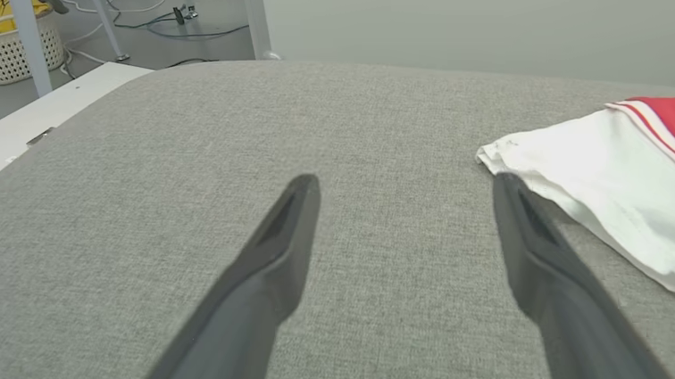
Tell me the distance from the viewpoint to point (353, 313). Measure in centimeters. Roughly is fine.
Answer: ~19 centimetres.
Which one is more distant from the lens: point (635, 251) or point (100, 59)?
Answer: Point (100, 59).
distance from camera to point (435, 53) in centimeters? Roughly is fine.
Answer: ~59 centimetres.
